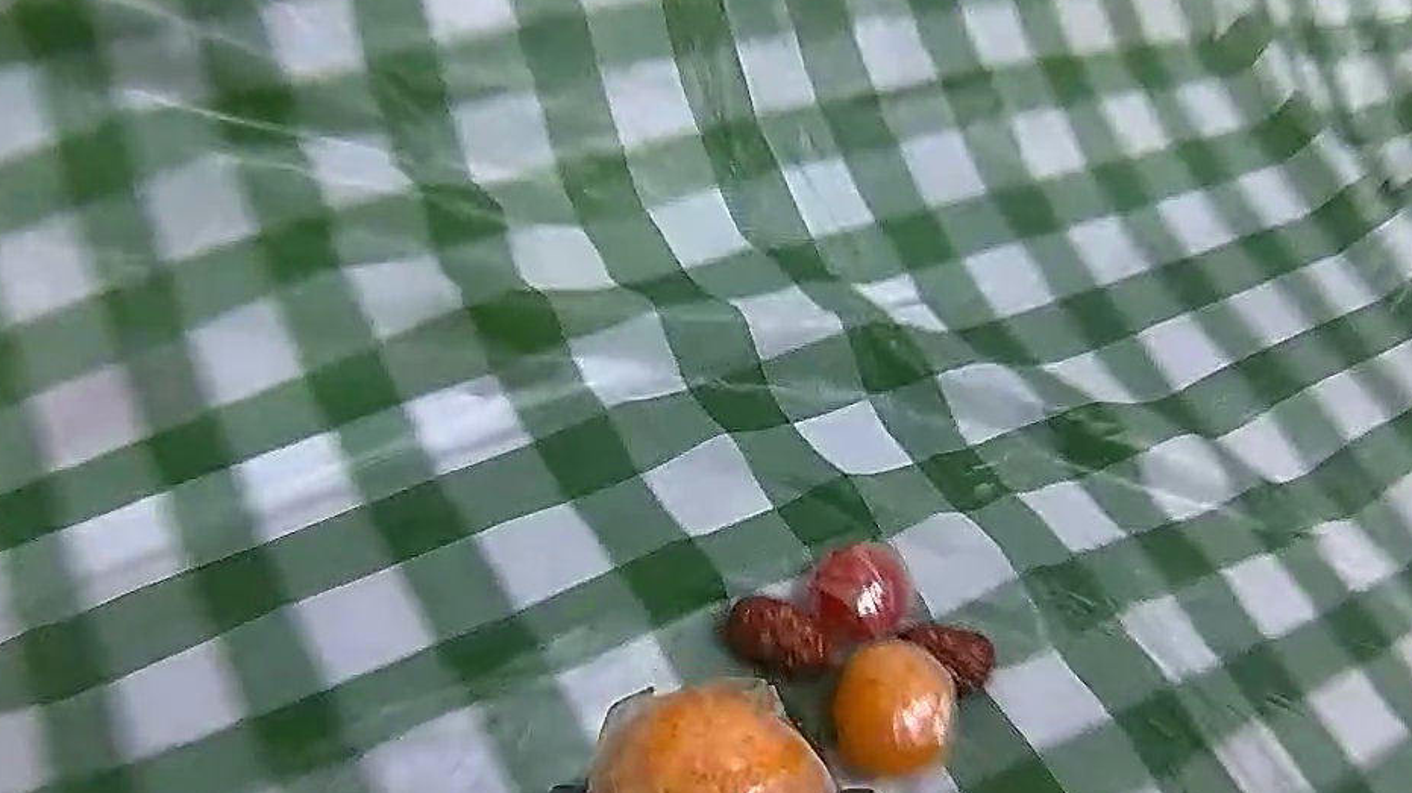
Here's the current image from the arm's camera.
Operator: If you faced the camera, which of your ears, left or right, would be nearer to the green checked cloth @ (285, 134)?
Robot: Right
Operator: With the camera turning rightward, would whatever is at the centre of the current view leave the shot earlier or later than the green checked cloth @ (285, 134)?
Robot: Later
